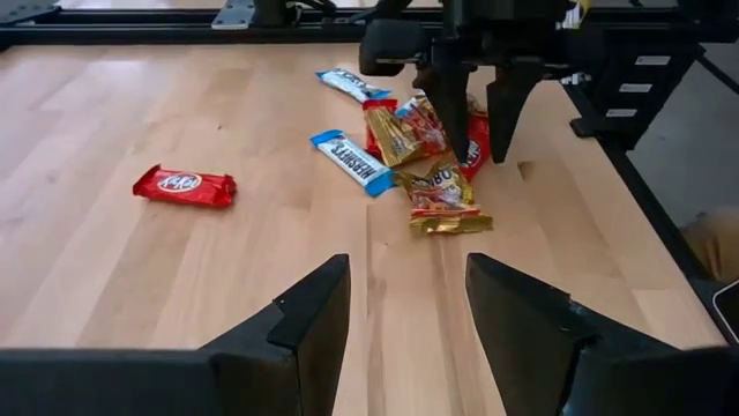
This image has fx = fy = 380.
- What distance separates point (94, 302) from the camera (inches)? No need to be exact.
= 10
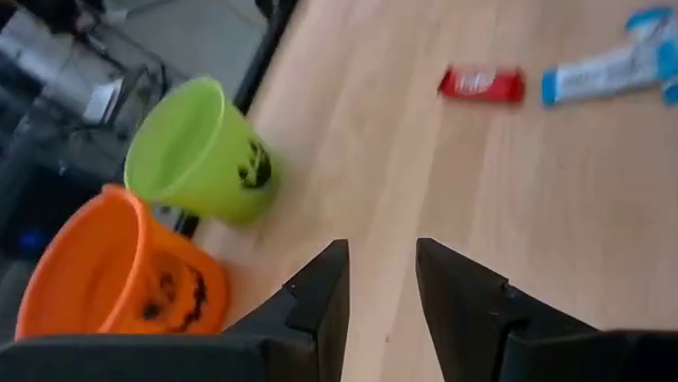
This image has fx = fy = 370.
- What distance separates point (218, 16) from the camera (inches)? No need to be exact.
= 111
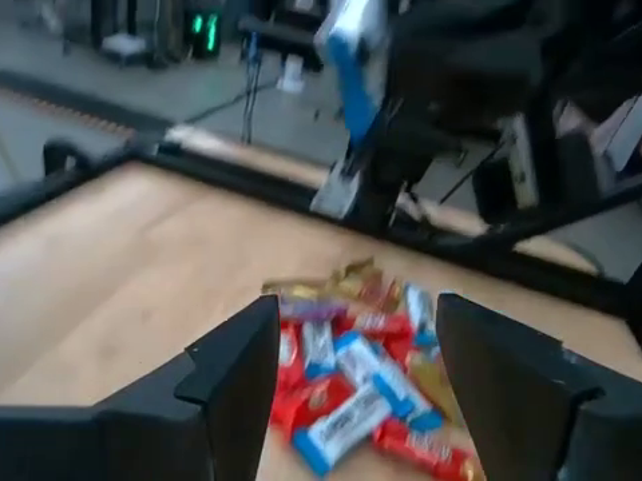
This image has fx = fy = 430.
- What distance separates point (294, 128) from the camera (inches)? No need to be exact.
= 138
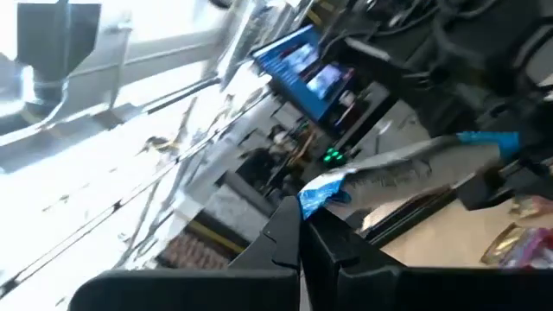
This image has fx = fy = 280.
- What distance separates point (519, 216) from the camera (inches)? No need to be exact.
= 16
